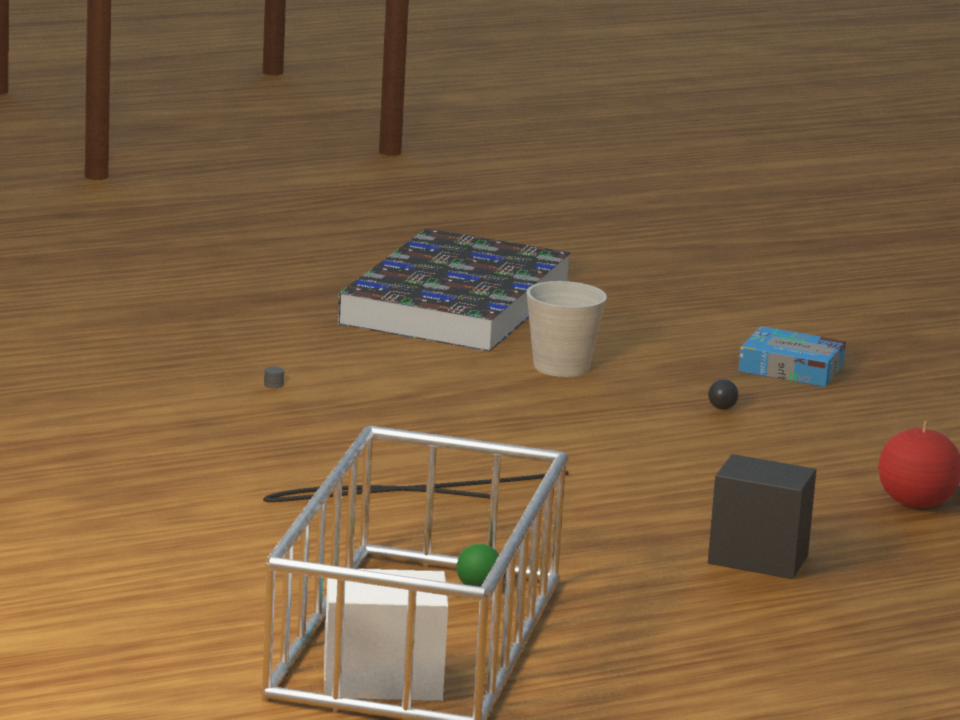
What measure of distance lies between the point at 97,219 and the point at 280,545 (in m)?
1.21

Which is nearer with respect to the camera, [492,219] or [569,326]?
[569,326]

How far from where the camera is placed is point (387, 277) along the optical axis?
340.4cm

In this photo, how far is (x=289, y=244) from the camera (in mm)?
3602

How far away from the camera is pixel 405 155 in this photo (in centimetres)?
395.4

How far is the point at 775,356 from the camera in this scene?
327.4 centimetres

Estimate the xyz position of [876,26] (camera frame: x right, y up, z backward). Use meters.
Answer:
(0.579, 0.487, -4.707)

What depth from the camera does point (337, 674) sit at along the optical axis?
250.3 cm

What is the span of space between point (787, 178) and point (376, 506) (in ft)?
3.93

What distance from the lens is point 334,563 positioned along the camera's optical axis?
106.07 inches

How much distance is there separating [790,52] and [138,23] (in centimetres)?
91.5

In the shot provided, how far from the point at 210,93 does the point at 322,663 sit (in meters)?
1.69

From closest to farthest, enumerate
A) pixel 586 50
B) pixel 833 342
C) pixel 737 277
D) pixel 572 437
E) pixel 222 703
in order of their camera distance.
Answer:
pixel 222 703
pixel 572 437
pixel 833 342
pixel 737 277
pixel 586 50

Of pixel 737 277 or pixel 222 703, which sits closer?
pixel 222 703

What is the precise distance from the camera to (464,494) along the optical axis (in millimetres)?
2941

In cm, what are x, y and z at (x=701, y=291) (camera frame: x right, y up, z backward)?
(24.3, 7.5, -352.8)

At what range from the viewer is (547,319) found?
3226 mm
